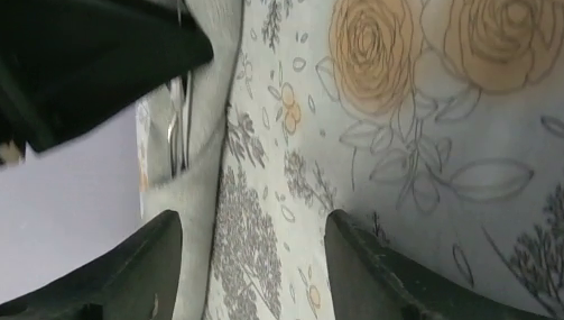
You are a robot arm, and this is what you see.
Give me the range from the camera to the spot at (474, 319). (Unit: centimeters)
6.9 cm
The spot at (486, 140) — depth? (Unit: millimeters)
98 mm
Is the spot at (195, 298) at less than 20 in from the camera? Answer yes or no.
yes
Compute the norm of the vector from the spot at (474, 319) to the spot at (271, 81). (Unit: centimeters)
13.0 cm
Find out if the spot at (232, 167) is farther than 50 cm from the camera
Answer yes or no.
no
